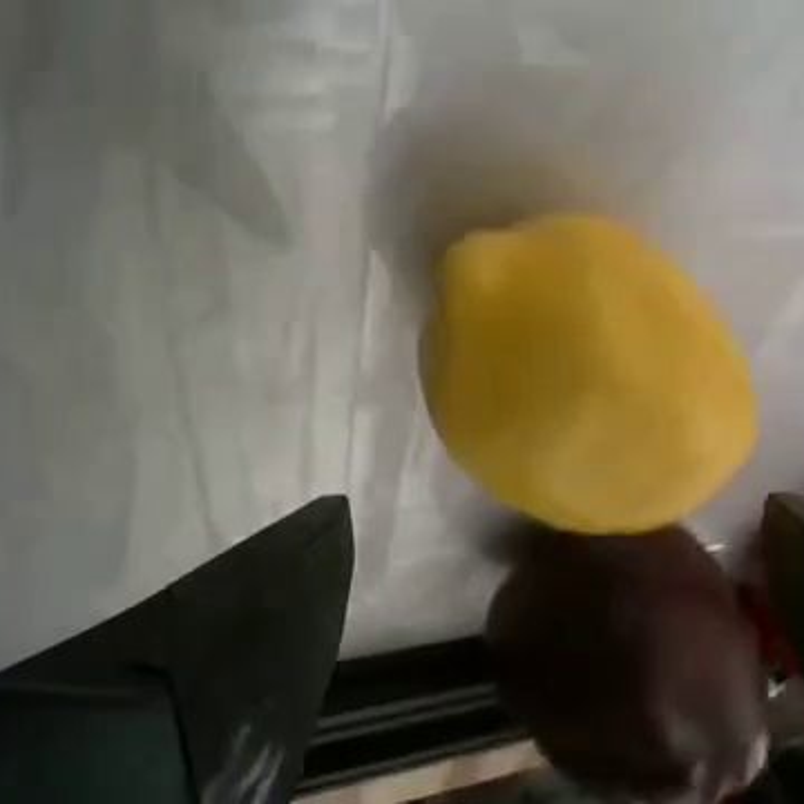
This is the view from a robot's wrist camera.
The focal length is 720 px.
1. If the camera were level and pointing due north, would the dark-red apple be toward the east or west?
east
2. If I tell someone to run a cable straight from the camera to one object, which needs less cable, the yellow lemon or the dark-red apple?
the yellow lemon
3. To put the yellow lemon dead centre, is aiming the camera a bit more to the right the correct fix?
yes
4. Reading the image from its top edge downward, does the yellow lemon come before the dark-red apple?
yes
